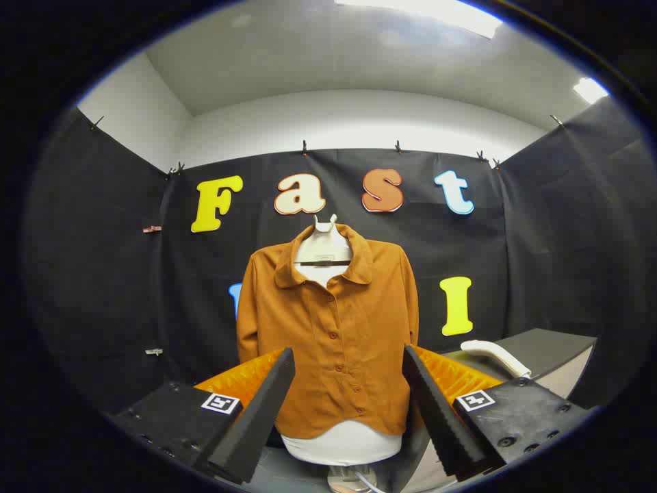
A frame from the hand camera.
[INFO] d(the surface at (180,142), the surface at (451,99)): 232 centimetres
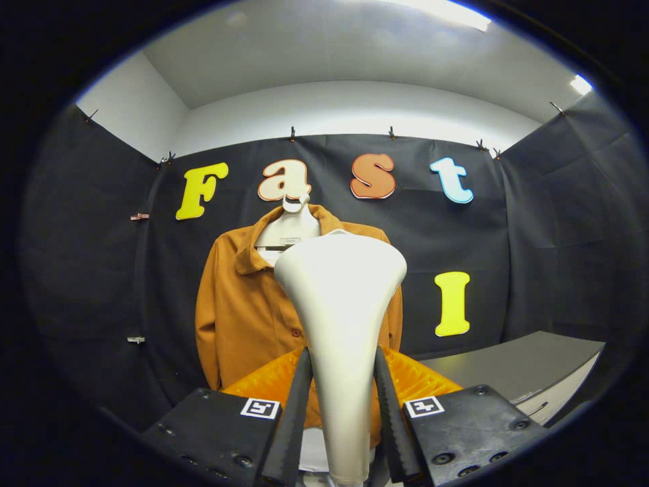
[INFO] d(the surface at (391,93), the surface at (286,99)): 75 centimetres
